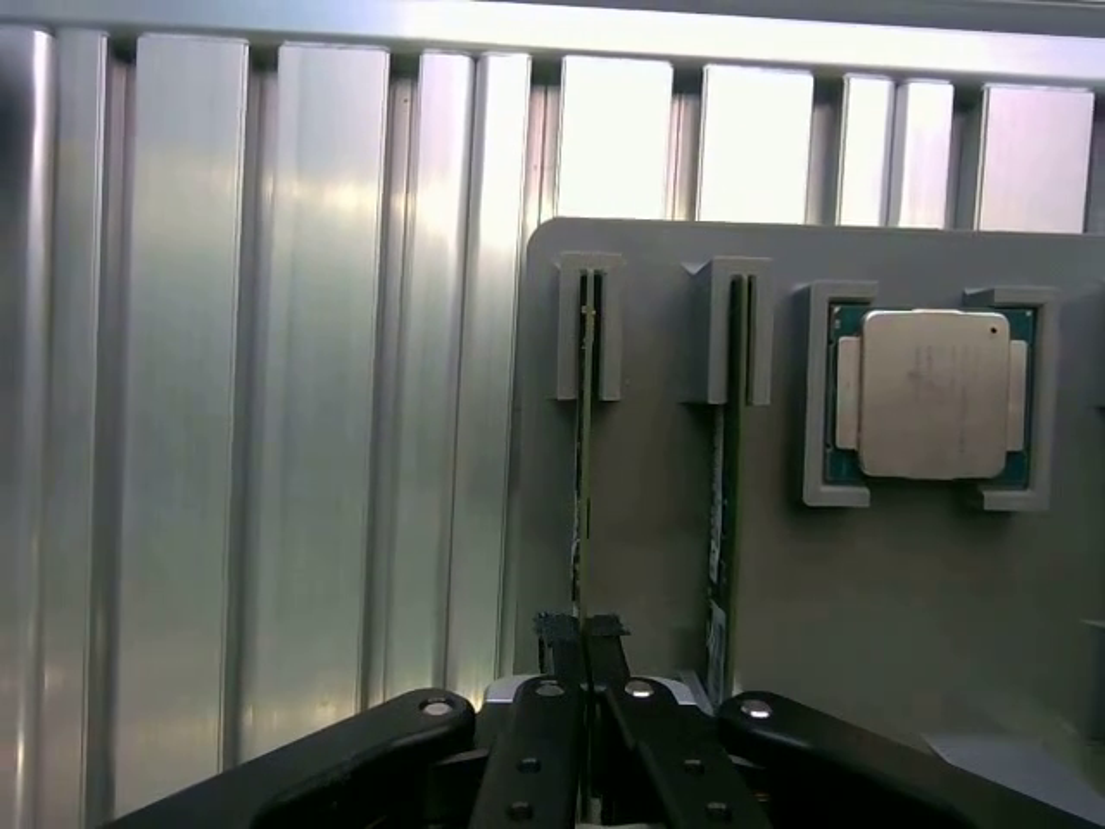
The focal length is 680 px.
Prompt: How wide is the processor chip from the gripper's point of view? (Unit: cm) Digits only.
Response: 5.1

Prompt: So how far is the processor chip at (933, 394) from the grey holder tray at (656, 520)? (Unit: cm) Digits only.
Response: 7.8

Prompt: Report the depth value at the grey holder tray. (Unit: cm) Digits only.
Response: 18.7

